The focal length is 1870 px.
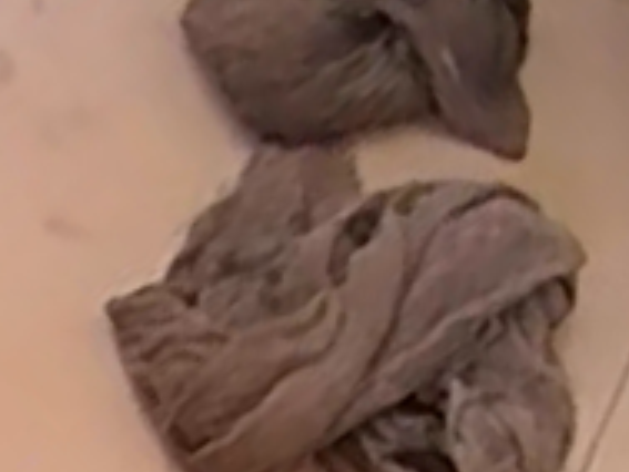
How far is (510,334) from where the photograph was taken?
2.454 feet

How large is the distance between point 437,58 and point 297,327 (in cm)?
18.2

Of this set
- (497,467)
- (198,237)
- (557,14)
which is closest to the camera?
(497,467)

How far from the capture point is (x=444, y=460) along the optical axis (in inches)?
28.51

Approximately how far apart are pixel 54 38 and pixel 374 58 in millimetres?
151

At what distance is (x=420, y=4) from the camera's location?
2.852ft

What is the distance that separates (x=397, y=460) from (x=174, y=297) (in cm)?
12.2

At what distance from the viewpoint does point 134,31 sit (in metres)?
0.894

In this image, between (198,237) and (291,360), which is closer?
(291,360)

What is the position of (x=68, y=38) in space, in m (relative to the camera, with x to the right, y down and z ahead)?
(-0.113, -0.092, 0.894)

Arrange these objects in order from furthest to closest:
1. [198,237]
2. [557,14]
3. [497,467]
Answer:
[557,14] > [198,237] > [497,467]

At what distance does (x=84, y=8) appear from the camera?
2.964 feet

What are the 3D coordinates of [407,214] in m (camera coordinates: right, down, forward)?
(0.039, -0.009, 0.781)

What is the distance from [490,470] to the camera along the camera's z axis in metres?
0.720

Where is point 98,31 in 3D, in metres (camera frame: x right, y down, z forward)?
(-0.100, -0.095, 0.895)

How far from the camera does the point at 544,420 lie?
732mm

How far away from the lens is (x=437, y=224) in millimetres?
761

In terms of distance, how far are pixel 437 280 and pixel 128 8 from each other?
241 millimetres

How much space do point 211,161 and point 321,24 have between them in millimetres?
82

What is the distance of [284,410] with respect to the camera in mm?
738

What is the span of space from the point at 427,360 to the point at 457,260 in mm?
42

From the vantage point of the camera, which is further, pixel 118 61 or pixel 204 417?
pixel 118 61
